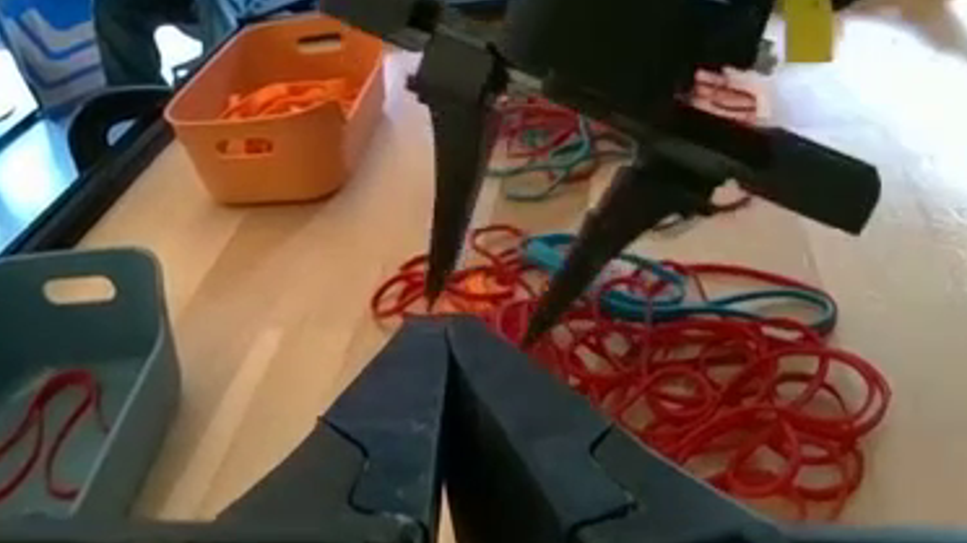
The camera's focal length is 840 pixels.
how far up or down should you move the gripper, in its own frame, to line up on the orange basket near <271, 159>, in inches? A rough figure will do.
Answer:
3 inches down
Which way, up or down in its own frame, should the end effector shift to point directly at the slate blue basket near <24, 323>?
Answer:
down
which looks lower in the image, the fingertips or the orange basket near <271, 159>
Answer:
the fingertips
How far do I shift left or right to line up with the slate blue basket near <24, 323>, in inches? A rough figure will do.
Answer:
6 inches left
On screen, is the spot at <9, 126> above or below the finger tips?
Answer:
above
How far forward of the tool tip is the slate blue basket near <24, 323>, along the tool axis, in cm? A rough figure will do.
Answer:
23 centimeters
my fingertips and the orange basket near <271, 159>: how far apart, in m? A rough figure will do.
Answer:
0.36 meters
